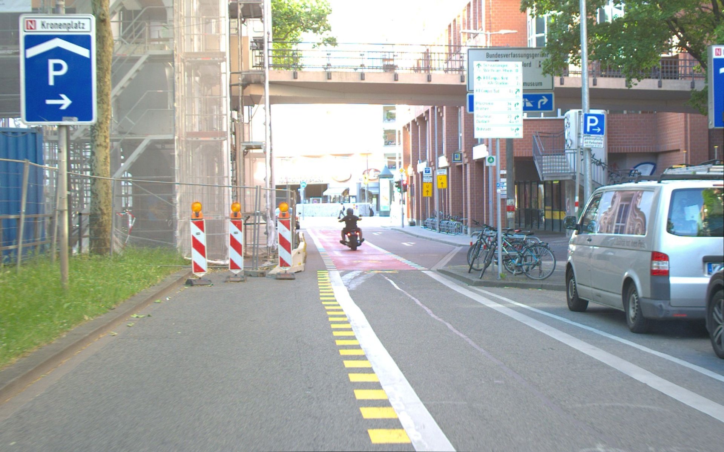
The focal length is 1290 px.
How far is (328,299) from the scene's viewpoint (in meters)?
21.4

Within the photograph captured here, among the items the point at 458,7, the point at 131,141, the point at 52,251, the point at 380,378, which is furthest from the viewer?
the point at 458,7

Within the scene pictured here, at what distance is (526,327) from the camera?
16.7 meters

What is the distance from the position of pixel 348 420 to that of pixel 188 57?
74.0 feet

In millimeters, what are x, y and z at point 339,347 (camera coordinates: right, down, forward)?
(-222, 1369, 14122)

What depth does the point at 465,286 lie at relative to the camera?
82.8ft

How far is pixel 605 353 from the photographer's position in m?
13.6

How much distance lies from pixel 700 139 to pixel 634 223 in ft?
116

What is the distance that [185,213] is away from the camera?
123ft

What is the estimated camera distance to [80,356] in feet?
42.0

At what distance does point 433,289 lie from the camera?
24134 millimetres

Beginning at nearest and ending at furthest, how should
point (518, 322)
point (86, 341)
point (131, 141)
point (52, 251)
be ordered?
1. point (86, 341)
2. point (518, 322)
3. point (52, 251)
4. point (131, 141)

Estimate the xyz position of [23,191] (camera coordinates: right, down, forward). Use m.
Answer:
(-6.29, -0.55, 24.21)

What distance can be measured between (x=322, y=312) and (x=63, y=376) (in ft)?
24.9

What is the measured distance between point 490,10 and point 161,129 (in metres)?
25.3

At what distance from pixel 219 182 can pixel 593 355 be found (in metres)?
19.4

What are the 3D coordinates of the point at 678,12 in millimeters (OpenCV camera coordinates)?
(6366, -4143, 25812)

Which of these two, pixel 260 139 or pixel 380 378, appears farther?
pixel 260 139

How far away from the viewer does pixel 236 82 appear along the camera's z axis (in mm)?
32485

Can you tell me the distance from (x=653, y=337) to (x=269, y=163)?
26238 millimetres

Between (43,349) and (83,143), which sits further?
(83,143)

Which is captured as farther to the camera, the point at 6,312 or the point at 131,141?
the point at 131,141

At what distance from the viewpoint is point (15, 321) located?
13785mm
